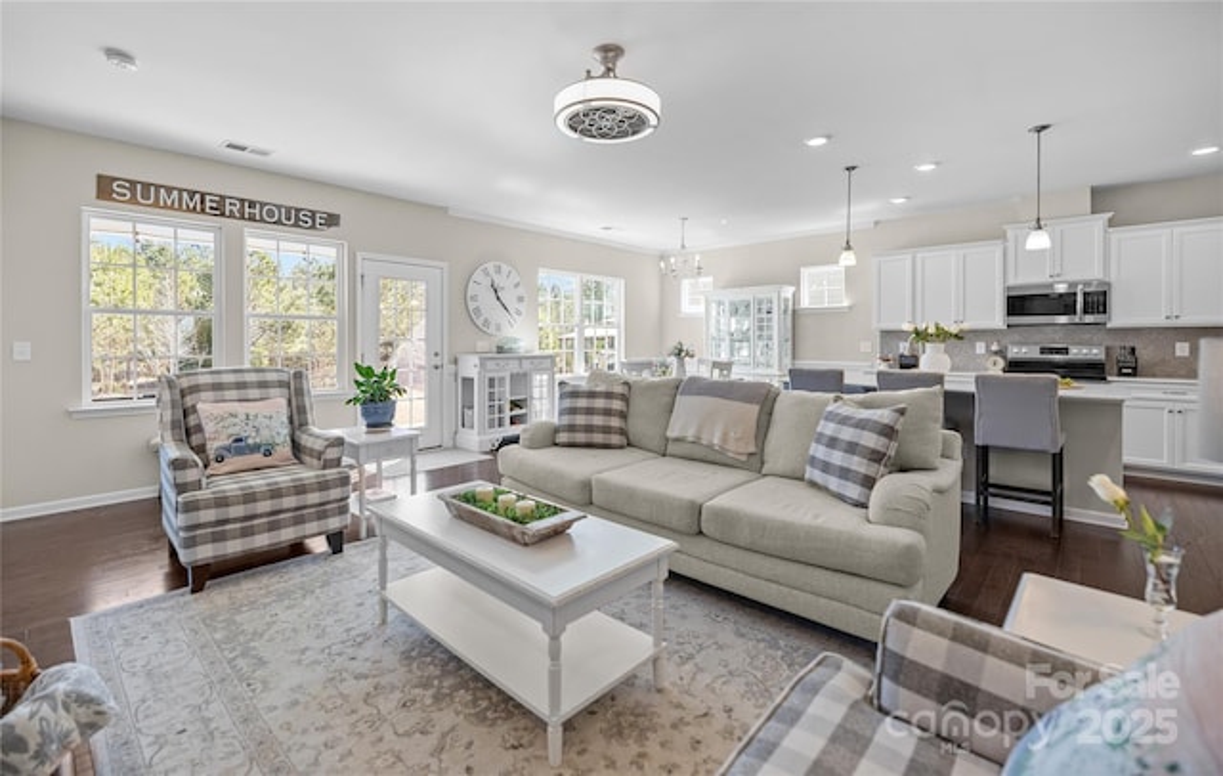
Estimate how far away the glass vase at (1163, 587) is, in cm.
119.8
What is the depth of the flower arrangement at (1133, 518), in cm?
115.9
